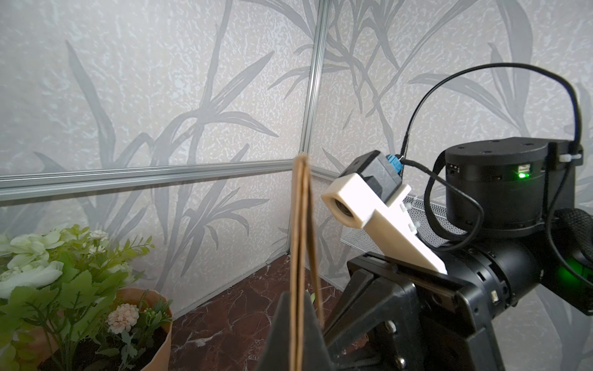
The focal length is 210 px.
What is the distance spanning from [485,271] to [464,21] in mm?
662

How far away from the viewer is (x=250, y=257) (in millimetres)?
801

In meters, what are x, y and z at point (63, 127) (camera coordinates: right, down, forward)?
(-0.391, -0.090, 0.349)

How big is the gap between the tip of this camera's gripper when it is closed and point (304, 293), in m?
0.007

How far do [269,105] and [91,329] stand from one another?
0.627m

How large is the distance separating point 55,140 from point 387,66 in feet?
2.658

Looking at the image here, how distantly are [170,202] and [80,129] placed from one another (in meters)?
0.216

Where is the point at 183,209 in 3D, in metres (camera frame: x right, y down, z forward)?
(-0.298, 0.062, 0.553)

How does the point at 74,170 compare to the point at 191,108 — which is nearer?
the point at 74,170

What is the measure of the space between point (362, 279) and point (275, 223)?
73.3 centimetres

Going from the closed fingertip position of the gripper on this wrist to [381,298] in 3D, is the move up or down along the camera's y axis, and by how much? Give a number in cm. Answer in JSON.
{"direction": "down", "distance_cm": 1.8}

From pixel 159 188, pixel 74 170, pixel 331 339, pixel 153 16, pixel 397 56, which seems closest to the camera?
pixel 331 339

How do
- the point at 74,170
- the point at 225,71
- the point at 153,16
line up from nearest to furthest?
the point at 74,170 < the point at 153,16 < the point at 225,71

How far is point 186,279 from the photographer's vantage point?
0.612 m

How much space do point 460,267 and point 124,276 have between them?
1.404 feet

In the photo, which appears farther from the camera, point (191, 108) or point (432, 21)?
point (432, 21)

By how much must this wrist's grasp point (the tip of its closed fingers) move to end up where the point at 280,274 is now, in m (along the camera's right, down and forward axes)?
(-0.056, 0.271, 0.702)

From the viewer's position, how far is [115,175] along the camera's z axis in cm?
39.7

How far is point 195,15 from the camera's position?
0.458 metres

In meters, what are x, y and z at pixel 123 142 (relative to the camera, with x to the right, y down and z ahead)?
(-0.346, -0.079, 0.418)

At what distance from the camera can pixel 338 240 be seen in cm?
83.9

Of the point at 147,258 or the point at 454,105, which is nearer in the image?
the point at 147,258

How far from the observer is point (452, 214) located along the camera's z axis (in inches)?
6.93

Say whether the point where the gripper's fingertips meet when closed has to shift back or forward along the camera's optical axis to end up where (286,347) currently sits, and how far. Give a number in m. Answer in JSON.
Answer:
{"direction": "back", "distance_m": 0.031}

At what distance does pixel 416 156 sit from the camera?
0.634 metres

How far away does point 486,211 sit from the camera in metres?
0.152

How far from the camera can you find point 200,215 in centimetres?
59.6
